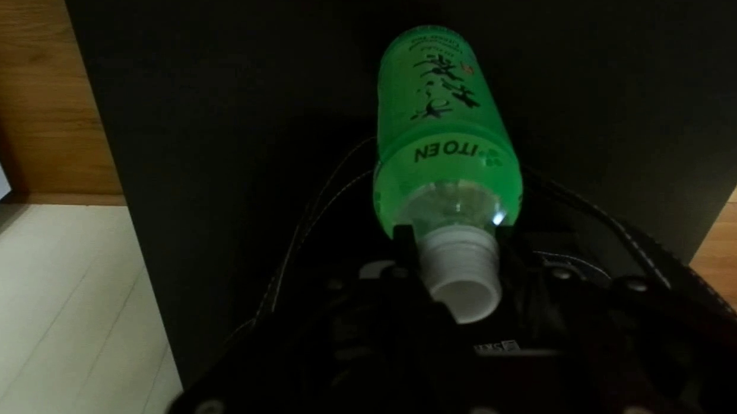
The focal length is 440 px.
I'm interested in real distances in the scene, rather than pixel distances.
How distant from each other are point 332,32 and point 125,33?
14.9cm

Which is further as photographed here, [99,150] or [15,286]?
[99,150]

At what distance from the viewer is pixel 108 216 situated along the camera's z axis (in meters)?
0.822

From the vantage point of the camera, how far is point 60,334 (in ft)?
1.997

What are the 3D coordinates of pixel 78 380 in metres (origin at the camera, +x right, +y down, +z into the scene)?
(-0.366, 0.220, 0.555)

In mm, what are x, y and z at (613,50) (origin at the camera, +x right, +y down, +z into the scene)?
(184, -117, 324)

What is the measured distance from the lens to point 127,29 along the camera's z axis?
316 millimetres

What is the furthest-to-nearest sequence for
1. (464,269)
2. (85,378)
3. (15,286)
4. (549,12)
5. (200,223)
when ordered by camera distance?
1. (15,286)
2. (85,378)
3. (200,223)
4. (549,12)
5. (464,269)

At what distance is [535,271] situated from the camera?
13.3 centimetres

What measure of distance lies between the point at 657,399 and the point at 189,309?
19.19 inches

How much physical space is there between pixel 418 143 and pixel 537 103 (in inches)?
8.56

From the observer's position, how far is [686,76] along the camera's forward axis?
332mm

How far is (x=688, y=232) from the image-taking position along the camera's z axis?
42.1cm

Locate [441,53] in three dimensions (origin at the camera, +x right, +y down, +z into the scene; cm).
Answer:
(3.9, -8.2, 23.2)

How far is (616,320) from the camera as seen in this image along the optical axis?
109mm

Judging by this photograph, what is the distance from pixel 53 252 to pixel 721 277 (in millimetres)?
1509

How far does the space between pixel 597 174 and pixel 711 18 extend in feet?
0.451

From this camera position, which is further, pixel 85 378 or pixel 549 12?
pixel 85 378

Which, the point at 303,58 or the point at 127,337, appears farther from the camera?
the point at 127,337

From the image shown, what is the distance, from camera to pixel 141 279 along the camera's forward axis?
2.301 ft

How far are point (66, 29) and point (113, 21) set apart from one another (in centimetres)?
51.5

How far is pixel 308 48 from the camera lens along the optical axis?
0.326 m

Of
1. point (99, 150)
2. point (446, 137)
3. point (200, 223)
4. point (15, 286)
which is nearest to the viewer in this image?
point (446, 137)
